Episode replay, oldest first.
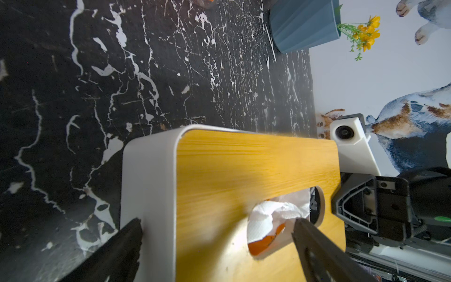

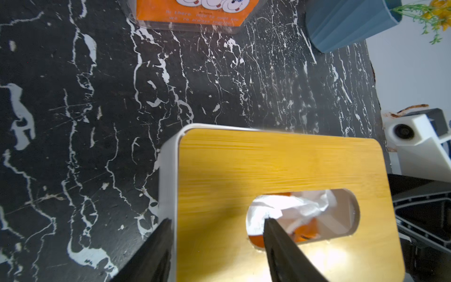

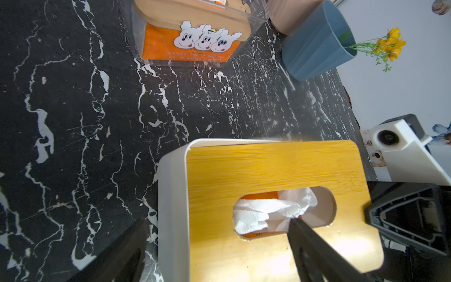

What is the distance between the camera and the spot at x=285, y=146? 164 mm
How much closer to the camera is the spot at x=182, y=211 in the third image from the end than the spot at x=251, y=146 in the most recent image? 76 mm
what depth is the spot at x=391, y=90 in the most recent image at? 526 mm
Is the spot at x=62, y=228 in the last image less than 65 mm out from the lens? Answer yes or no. No
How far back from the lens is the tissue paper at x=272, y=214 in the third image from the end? 123 mm
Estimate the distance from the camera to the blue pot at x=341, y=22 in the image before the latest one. 293 mm
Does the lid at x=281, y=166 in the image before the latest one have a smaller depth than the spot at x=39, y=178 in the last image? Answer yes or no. Yes
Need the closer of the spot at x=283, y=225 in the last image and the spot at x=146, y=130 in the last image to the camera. The spot at x=283, y=225 in the last image
